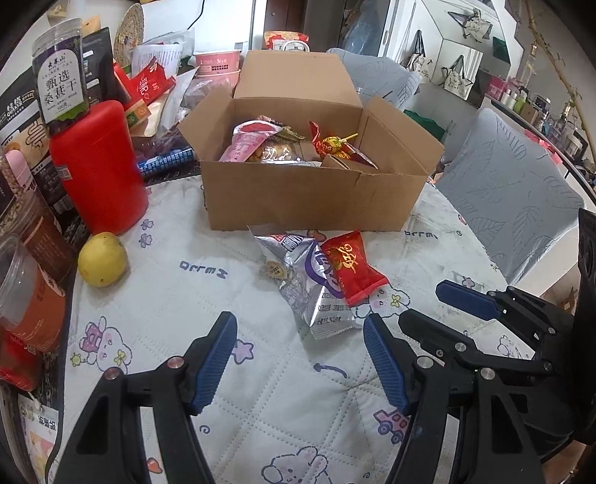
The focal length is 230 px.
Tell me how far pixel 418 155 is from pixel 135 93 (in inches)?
15.97

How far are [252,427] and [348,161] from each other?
0.278 metres

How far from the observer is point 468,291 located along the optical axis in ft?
0.454

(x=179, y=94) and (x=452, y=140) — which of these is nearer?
(x=179, y=94)

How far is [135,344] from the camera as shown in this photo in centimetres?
15.4

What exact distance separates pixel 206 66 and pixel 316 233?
342 mm

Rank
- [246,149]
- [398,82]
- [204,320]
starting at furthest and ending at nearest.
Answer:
[398,82] → [246,149] → [204,320]

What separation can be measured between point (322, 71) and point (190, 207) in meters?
0.392

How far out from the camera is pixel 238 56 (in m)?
0.309

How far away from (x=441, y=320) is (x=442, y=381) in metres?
0.175

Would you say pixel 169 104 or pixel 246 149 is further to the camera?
pixel 169 104

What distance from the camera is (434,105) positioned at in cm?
168.3

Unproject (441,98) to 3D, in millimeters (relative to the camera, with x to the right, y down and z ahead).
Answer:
(1334, -1363, 1574)

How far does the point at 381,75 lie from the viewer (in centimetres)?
55.6

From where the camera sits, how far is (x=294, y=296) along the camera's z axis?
190 mm

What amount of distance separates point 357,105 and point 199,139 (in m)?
0.305

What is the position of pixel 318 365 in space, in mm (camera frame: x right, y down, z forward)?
(16, 97, 166)

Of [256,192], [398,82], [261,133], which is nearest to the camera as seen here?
[256,192]

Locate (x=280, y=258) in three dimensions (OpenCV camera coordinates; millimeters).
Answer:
(-14, 13, 188)

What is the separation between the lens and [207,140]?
209 mm

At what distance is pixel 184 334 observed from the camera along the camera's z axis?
0.169m

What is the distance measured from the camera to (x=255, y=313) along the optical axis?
19.1cm

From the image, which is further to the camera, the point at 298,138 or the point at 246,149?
the point at 298,138
